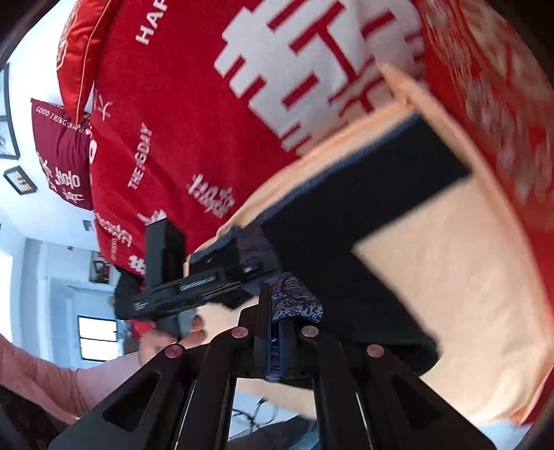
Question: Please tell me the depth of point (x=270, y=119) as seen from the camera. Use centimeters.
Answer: The camera is 31.9 cm from point (x=270, y=119).

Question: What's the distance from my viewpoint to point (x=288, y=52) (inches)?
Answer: Looks like 8.5 in.

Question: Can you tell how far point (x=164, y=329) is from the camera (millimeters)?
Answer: It's 204 mm away.

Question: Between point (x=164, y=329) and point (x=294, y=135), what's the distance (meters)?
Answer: It's about 0.351 m.

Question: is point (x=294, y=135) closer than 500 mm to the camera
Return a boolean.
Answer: true

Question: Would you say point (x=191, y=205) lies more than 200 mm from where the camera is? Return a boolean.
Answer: true

